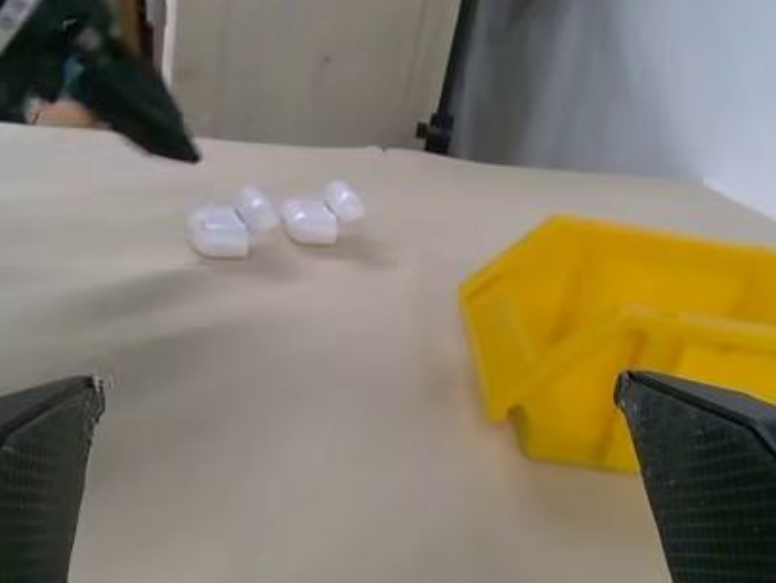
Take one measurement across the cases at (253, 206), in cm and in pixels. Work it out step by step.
Physical size ≈ 3.7 cm
Edge pixels: (243, 191), (271, 231)
Size in pixels = √((271 − 243)² + (231 − 191)²) = 49 px
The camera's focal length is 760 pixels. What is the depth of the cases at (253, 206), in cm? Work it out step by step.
Distance = focal length × physical size ÷ size in pixels = 760 × 3.7 ÷ 49 = 57.4 cm
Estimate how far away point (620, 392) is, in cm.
10.6
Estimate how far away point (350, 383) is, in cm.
37.1
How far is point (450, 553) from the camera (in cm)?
27.3
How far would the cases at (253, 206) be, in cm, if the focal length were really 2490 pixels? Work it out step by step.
Distance = focal length × physical size ÷ size in pixels = 2490 × 3.7 ÷ 49 = 188.0 cm
